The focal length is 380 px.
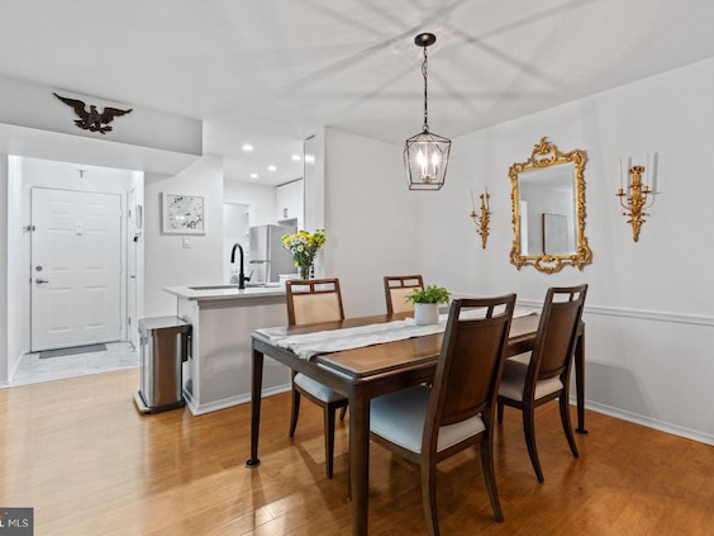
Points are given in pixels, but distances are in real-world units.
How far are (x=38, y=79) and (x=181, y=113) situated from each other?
0.95 metres

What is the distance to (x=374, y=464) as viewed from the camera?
7.19 feet

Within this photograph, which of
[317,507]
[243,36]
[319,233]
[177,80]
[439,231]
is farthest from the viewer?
[439,231]

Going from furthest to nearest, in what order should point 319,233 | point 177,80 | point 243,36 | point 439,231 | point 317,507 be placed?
point 439,231
point 319,233
point 177,80
point 243,36
point 317,507

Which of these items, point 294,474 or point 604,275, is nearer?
point 294,474

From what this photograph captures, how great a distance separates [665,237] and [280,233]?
188 inches

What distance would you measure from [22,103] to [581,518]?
410cm

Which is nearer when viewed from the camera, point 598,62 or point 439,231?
point 598,62

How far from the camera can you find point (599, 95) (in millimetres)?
2925

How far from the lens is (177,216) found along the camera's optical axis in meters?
4.41

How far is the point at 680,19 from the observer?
79.4 inches

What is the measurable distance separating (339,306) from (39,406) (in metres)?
2.50

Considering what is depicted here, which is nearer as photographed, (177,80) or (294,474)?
(294,474)

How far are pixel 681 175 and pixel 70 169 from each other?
6224 millimetres

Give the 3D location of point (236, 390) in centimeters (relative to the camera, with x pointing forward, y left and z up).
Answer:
(306, 98, -100)

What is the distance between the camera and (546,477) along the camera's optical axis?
2.06 m

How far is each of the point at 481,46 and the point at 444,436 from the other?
214 centimetres

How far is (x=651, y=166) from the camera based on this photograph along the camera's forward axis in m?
2.68

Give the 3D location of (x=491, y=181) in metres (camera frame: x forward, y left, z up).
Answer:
(3.69, -1.30, 0.83)

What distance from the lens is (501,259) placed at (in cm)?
362

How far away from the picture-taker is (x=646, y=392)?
2717 millimetres

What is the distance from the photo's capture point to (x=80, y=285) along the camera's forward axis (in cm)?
481

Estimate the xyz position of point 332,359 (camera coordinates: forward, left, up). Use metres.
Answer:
(1.63, 0.11, -0.39)
